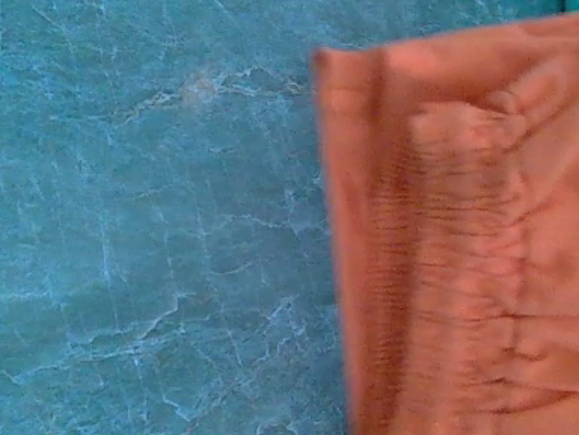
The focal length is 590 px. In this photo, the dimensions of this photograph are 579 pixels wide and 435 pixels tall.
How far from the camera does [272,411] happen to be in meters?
0.22

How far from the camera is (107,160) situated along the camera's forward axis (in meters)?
0.19

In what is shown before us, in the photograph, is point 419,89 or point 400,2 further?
point 400,2

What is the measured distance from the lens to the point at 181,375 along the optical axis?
197 millimetres

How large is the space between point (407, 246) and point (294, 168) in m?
0.06

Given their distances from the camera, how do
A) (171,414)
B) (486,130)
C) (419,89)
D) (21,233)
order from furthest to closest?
1. (419,89)
2. (486,130)
3. (171,414)
4. (21,233)

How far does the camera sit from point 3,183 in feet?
0.56

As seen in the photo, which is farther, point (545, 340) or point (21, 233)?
point (545, 340)

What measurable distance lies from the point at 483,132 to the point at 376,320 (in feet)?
0.29

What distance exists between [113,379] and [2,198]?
2.39 inches

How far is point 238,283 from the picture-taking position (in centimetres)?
21.7

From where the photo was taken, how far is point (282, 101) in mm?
241

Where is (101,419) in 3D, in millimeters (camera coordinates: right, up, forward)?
(-56, -60, 178)

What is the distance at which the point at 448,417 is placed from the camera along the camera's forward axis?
21.7 centimetres

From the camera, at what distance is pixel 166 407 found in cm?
19.2

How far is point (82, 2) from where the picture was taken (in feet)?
0.63

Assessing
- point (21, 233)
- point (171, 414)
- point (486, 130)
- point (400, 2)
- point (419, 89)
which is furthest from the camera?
point (400, 2)

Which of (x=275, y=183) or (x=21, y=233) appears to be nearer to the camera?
(x=21, y=233)

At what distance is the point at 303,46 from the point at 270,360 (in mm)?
129

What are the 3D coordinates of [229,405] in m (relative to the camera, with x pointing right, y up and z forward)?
(-0.021, -0.066, 0.207)

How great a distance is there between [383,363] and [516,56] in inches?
5.25

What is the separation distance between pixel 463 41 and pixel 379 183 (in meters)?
0.07

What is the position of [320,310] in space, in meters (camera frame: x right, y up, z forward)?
(0.013, -0.038, 0.242)
